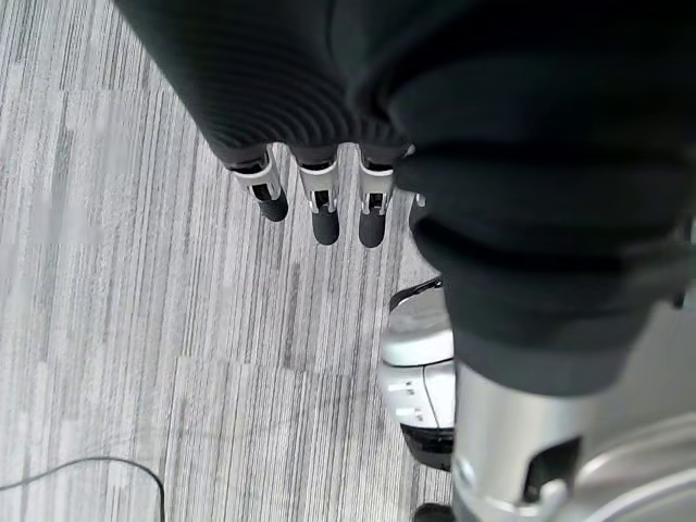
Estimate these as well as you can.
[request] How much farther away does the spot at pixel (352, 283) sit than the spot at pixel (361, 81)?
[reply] around 0.496 meters
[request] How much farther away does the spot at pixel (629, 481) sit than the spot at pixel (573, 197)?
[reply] around 0.042 meters
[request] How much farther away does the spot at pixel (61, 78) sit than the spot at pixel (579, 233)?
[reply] around 0.553 meters
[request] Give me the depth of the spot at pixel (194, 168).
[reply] around 0.593 meters
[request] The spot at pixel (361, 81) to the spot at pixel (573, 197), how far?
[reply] around 0.052 meters
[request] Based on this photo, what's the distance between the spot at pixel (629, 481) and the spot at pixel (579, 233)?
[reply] around 0.106 meters
